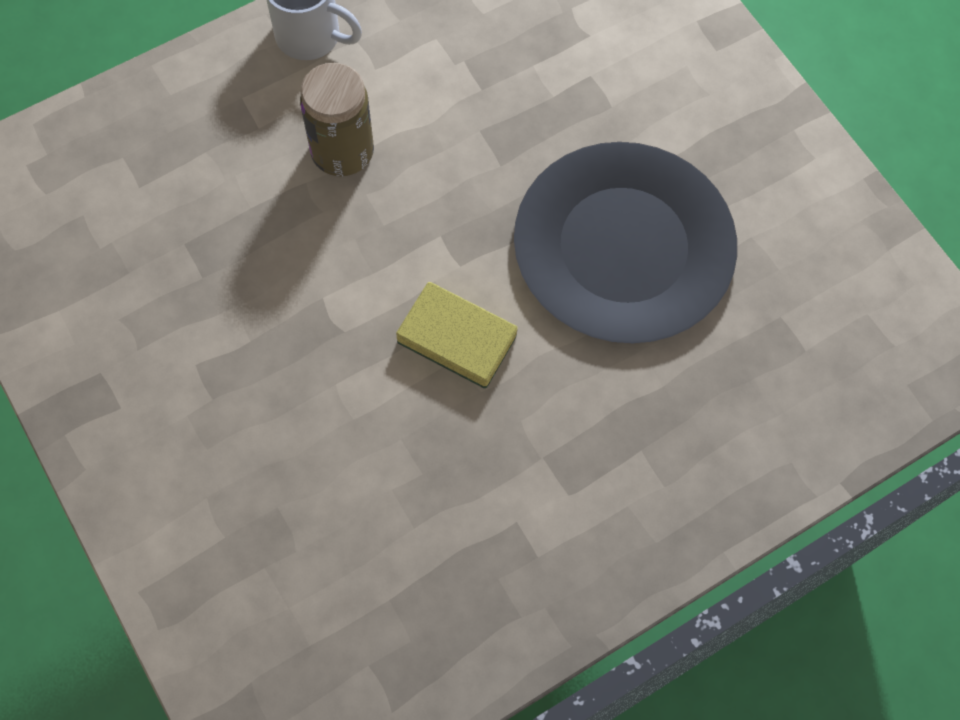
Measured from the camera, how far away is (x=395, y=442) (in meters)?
1.220

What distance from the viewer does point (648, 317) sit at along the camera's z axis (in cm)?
126.1

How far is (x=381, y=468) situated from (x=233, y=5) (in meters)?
1.407

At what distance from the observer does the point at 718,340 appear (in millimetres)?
1265

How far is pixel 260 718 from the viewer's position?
1124mm

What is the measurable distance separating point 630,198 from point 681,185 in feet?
0.182

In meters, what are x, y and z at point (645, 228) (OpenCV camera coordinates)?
(0.174, -0.138, 1.305)

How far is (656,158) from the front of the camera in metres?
1.324

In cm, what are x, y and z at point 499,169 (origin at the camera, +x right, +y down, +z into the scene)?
(2.1, -20.4, 133.1)

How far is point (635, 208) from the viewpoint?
4.308ft

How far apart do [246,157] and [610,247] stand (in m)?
0.400

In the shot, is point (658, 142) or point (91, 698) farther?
point (91, 698)

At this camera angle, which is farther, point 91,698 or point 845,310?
point 91,698

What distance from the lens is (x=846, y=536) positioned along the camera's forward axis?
96.5cm

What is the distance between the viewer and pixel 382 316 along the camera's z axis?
1.268 meters

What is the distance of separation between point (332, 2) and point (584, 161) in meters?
0.317

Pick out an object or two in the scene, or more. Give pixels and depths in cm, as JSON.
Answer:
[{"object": "mug", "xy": [310, 27], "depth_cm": 132.4}, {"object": "plate", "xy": [625, 242], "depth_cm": 129.9}]

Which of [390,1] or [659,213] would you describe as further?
[390,1]
